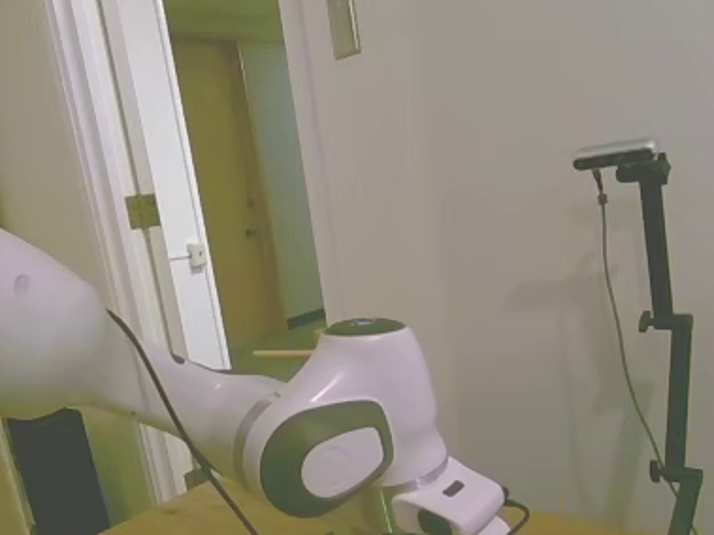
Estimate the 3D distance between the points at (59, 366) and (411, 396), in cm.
26.6
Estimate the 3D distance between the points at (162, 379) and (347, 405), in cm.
15.3
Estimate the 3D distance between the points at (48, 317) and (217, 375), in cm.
21.7
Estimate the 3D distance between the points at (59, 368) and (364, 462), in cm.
22.7
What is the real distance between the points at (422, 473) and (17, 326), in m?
0.327
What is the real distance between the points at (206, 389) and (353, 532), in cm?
20.6
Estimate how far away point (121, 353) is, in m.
0.554
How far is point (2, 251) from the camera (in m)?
0.421
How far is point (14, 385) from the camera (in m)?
0.426
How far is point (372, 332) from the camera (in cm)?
57.9
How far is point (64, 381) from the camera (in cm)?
44.8
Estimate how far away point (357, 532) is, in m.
0.709
